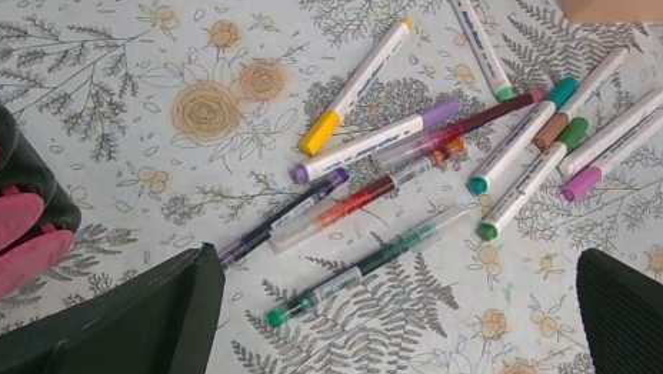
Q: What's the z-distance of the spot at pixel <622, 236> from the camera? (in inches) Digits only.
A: 16.3
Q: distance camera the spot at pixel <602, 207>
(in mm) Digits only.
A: 418
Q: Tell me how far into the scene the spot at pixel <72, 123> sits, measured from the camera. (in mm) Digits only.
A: 369
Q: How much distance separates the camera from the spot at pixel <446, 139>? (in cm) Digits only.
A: 40.3
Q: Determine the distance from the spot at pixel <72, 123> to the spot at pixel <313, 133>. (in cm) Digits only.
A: 13.7
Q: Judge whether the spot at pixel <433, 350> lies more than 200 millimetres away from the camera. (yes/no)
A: yes
